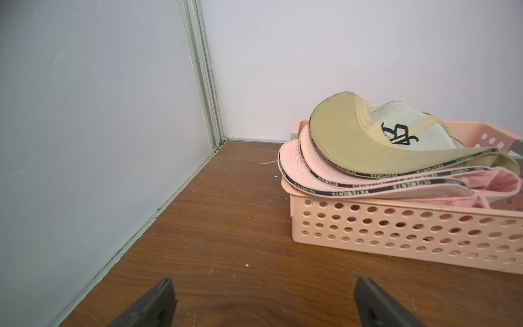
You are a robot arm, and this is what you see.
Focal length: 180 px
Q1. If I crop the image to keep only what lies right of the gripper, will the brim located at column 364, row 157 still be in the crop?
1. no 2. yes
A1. 2

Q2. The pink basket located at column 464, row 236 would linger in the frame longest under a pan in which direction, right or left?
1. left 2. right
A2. 2

